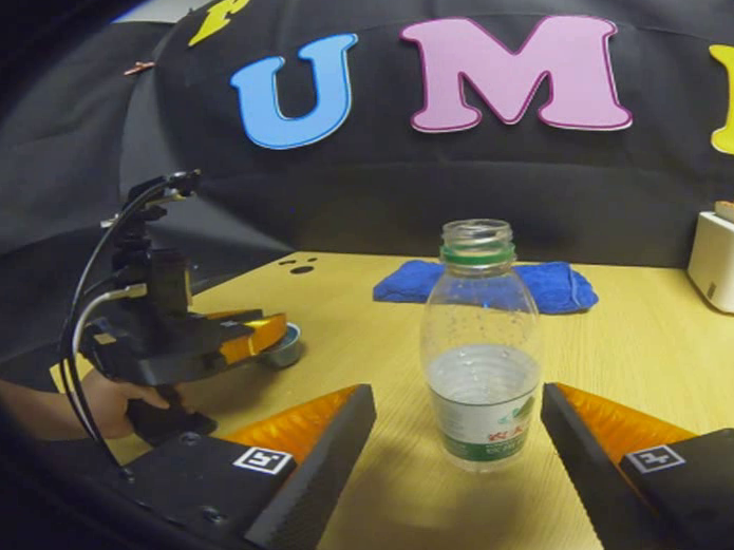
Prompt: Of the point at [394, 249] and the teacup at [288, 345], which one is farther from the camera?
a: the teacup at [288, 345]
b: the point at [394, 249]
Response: b: the point at [394, 249]

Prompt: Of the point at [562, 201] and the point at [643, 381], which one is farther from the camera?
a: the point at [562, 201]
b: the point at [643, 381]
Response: a: the point at [562, 201]

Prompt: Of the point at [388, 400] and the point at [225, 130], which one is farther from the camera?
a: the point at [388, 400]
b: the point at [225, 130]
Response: b: the point at [225, 130]

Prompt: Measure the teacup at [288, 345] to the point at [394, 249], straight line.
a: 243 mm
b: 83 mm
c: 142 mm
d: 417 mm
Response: d: 417 mm

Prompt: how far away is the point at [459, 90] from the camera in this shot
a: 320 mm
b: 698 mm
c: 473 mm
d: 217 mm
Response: c: 473 mm

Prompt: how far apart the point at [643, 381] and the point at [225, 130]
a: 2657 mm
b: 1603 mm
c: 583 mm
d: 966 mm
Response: d: 966 mm

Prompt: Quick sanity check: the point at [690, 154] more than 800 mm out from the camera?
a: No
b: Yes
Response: a: No

